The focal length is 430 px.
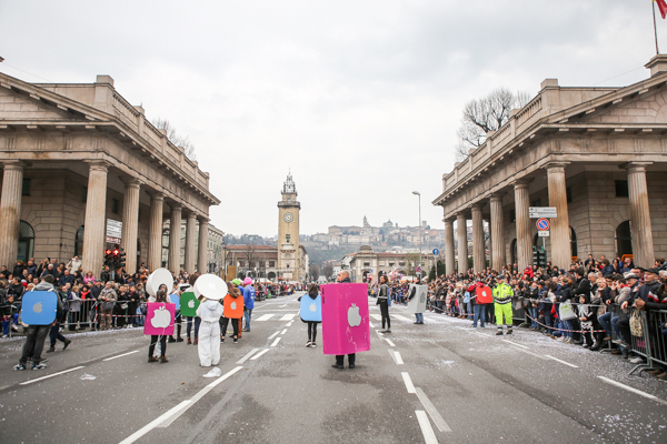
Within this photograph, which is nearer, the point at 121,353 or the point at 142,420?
the point at 142,420

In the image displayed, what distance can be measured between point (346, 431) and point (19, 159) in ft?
80.2

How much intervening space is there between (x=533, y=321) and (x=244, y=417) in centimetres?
1356

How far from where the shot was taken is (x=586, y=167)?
23562 millimetres

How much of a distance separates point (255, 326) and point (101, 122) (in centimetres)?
1365

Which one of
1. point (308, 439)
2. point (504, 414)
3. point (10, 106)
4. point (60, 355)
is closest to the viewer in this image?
point (308, 439)

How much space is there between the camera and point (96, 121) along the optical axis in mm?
21891

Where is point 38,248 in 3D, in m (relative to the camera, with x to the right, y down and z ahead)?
(-17.25, 1.53, 25.08)

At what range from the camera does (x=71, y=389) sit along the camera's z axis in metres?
6.77

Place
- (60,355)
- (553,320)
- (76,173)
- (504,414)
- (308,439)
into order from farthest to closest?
(76,173)
(553,320)
(60,355)
(504,414)
(308,439)

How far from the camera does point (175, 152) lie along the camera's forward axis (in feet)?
115

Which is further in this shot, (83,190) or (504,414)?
(83,190)

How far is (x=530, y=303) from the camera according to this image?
51.3 ft

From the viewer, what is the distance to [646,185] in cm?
2305

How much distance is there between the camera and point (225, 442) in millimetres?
4348

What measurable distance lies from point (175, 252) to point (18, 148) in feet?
46.1

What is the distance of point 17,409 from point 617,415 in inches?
303

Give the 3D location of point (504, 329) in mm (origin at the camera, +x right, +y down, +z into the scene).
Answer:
(6191, 3892, 15562)

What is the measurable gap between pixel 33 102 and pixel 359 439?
25388 millimetres

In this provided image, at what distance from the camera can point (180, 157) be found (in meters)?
35.9

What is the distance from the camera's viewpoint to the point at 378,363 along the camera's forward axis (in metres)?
8.85

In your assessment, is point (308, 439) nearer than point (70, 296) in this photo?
Yes

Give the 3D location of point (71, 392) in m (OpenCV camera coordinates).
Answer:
(-4.00, 2.60, 6.55)
